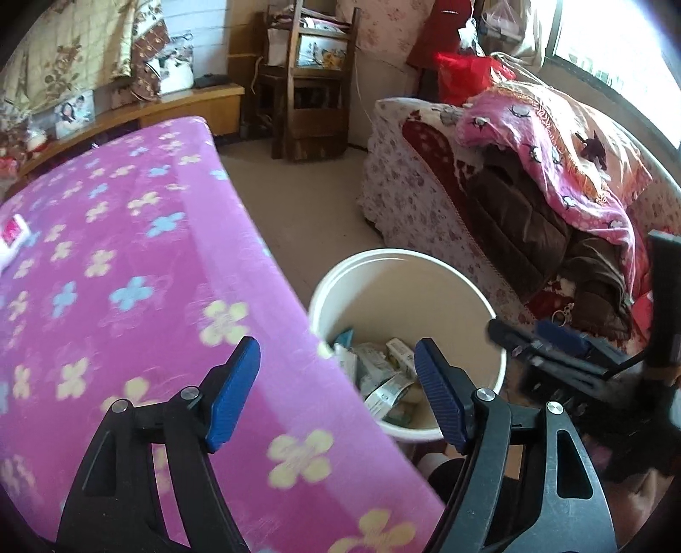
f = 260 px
Tell me how far into the scene point <474, 347> sits, measured from the camera. Measure in millimeters.
Answer: 347 millimetres or so.
Depth estimate for point <512, 218>, please. Measure in millimeters.
Answer: Roughly 422 millimetres from the viewpoint.
How far does the camera sit from point <506, 182> in millimeters?
Answer: I'd estimate 419 millimetres.
Estimate the distance from the camera to point <256, 474>. Measure in millimeters.
Answer: I'd say 114 millimetres.
which is nearer, point <334, 446> or point <286, 354>
Answer: Point <334, 446> is the nearer one.
distance from camera to point <239, 267> in millimeters?
Answer: The camera is 211 millimetres from point <239, 267>.
need distance point <506, 182> to point <256, 474>
Measure in millimeters.
Answer: That's roughly 576 millimetres.
Point <512, 218> and point <286, 354>: distance in millimeters?
Answer: Roughly 485 millimetres in a straight line.
